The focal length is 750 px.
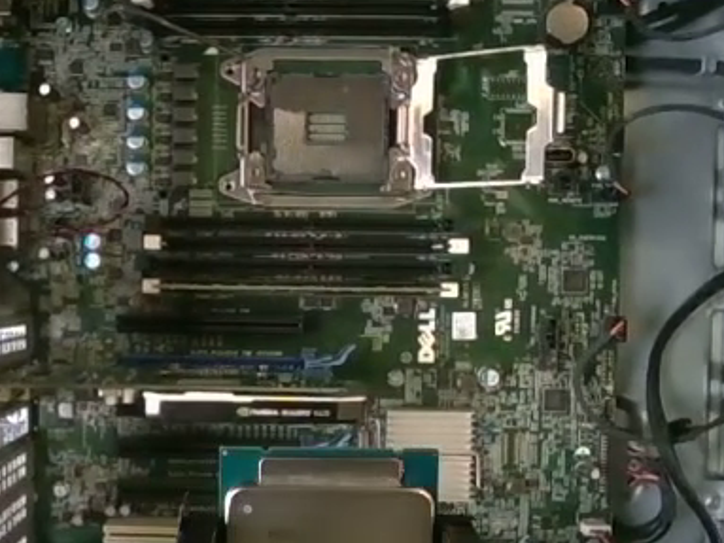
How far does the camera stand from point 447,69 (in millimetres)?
373

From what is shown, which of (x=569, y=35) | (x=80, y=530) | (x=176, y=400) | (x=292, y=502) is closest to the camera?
(x=292, y=502)

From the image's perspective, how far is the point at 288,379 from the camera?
356mm

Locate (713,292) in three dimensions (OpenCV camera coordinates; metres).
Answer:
(0.167, 0.011, 0.379)

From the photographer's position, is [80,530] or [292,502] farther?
[80,530]

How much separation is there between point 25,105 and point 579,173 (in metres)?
0.263

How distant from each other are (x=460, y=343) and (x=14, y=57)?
0.257 meters

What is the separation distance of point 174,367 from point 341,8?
0.626ft

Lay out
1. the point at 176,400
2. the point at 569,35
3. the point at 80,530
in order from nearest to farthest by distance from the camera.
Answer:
the point at 176,400 < the point at 80,530 < the point at 569,35

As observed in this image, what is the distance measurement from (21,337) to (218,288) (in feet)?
0.314

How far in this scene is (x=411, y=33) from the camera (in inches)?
14.57

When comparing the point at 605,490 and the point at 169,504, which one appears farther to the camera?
the point at 605,490

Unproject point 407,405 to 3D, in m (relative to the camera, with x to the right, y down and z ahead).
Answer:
(0.021, 0.065, 0.365)

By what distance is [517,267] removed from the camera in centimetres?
37.7

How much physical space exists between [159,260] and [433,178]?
0.440 feet

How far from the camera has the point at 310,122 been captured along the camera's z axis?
0.366 m

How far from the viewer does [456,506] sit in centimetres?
37.0

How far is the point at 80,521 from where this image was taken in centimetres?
34.2

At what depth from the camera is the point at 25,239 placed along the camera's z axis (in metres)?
0.345

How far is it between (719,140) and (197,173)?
0.260 metres

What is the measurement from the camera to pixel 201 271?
0.353m

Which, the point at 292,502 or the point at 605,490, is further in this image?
the point at 605,490

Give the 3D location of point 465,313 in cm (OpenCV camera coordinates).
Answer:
(5.0, 2.1, 37.3)
